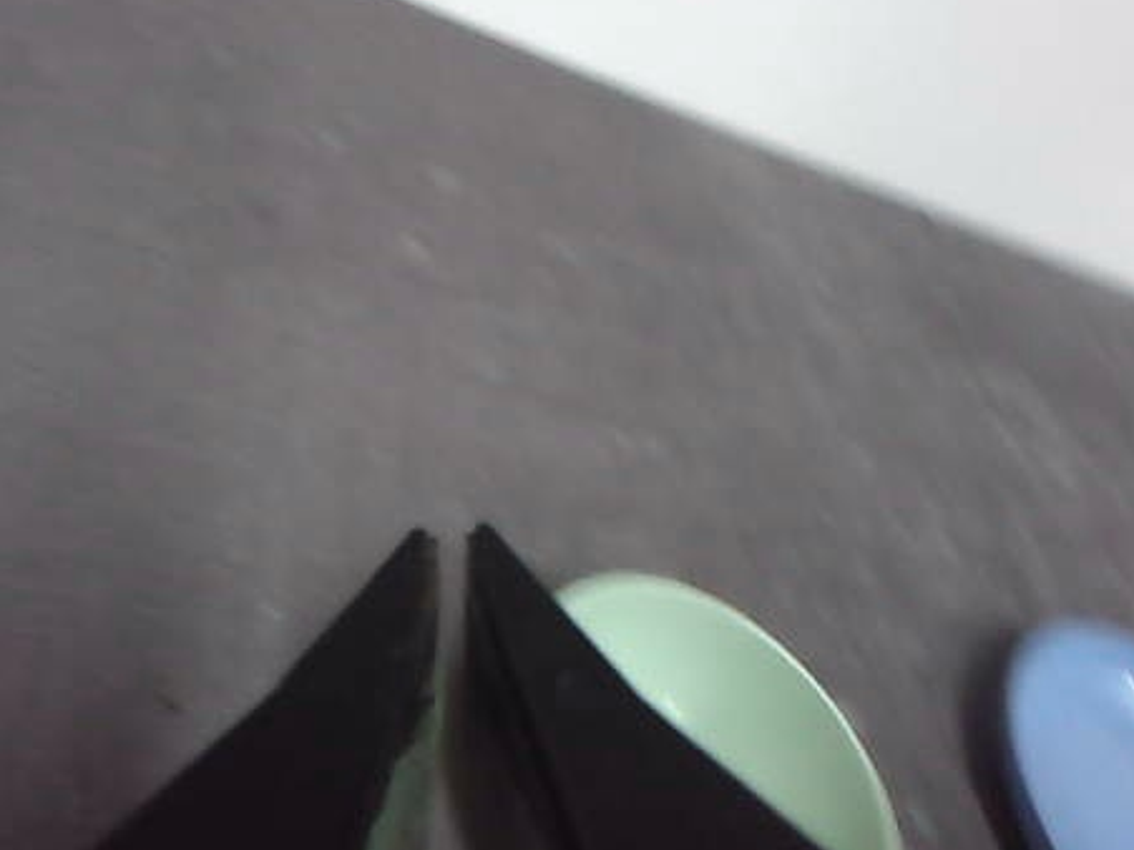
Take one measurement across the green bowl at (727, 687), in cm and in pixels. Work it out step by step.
Actual span ≈ 12.2 cm
Opposite edges: (595, 576), (896, 824)
Apparent span = sqrt((896 - 595)^2 + (824 - 576)^2) = 390 px
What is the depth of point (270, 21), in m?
0.66
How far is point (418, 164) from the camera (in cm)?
62.0
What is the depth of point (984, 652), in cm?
53.1
